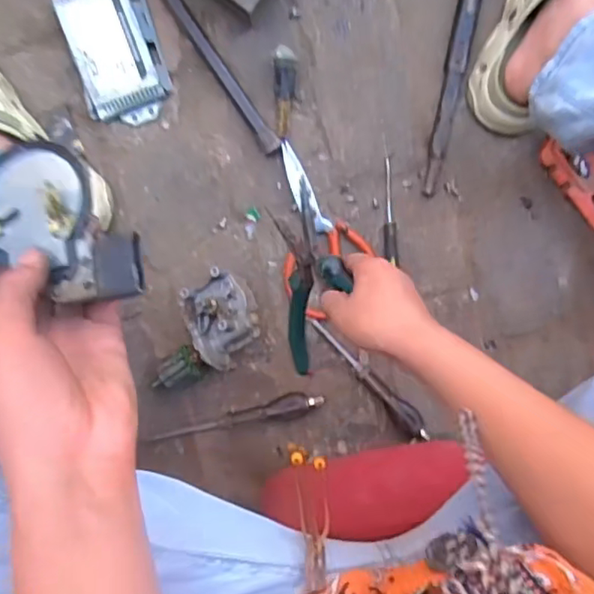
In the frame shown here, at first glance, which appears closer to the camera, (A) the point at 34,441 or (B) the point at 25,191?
(A) the point at 34,441

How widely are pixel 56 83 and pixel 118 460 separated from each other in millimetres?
508

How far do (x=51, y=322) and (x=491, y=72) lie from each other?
0.517 metres

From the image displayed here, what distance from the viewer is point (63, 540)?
0.839ft

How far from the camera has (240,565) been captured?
0.374 metres

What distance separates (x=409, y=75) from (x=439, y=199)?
0.141 m

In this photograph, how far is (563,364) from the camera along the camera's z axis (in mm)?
702

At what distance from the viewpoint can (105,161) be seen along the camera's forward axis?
66.3cm

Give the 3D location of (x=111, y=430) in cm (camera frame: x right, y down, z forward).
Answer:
(-8.8, 6.3, 28.0)

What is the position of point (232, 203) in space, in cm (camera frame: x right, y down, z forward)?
(-7.3, -10.6, 67.5)

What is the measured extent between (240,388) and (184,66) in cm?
37.1

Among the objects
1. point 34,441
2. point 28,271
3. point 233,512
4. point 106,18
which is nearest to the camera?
point 34,441

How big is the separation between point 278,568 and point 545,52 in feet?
1.713

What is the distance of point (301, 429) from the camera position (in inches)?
28.14

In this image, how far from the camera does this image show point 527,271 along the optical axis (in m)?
0.696

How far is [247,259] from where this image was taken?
0.686 meters

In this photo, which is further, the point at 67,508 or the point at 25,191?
the point at 25,191

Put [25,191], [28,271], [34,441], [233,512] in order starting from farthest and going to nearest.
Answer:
[233,512] > [25,191] > [28,271] > [34,441]

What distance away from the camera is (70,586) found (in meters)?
0.259

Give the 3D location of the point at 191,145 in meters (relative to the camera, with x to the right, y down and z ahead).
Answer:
(-0.118, -0.170, 0.667)

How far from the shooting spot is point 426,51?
25.58 inches

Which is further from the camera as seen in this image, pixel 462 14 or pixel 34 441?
pixel 462 14

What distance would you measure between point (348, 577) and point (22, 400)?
19.7 centimetres
